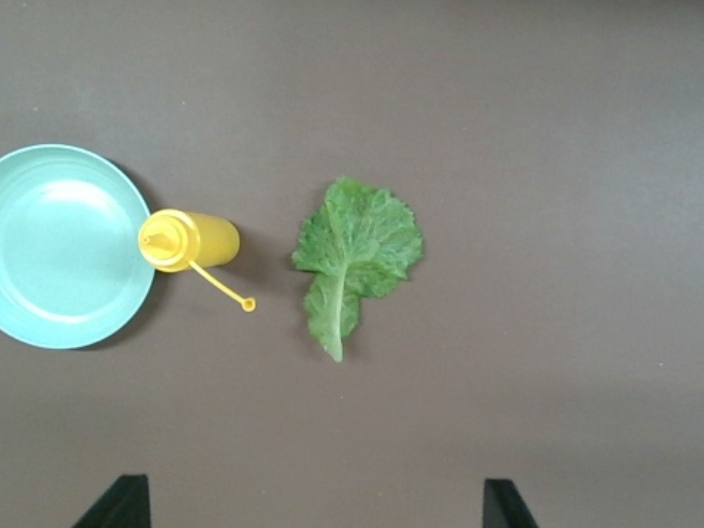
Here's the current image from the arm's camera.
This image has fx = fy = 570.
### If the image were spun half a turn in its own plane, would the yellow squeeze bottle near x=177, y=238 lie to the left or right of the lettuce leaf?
Right

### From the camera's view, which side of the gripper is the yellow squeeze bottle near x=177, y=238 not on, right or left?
Right

